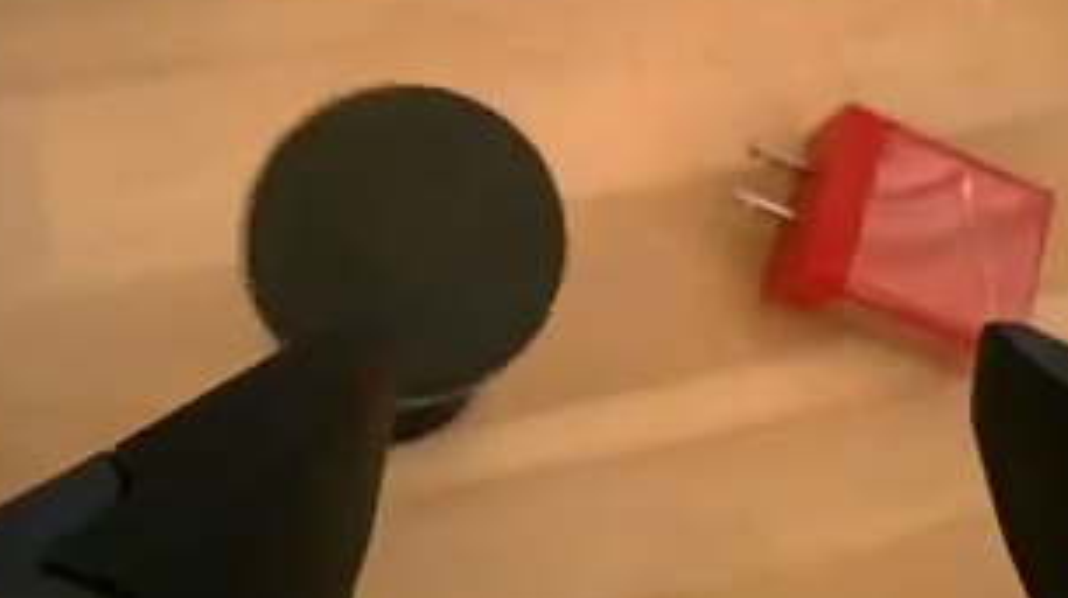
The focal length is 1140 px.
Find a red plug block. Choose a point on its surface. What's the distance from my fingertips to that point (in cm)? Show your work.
Where the fingertips would meet: at (679, 366), depth ≈ 11.0 cm
Red plug block: at (915, 222), depth ≈ 25.6 cm
Forward = object depth − fingertip depth = 25.6 − 11.0 = 14.6 cm
Right of the fingertips ≈ 6.7 cm
Down from the fingertips ≈ -0.7 cm
Total distance = √(forward² + right² + down²) = √(14.6² + 6.7² + (-0.7)²) = 16.1 cm
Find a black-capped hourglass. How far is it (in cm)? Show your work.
Position in the image: (407, 229)
Edge pixels: (287, 137), (524, 344)
Apparent size = √((524 − 287)² + (344 − 137)²) = 315 px
True size ≈ 4.5 cm
Depth = focal length × true size ÷ apparent size = 1140 × 4.5 ÷ 315 = 16.3 cm
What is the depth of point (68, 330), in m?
0.240
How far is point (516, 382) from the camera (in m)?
0.255
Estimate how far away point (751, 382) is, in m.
0.266
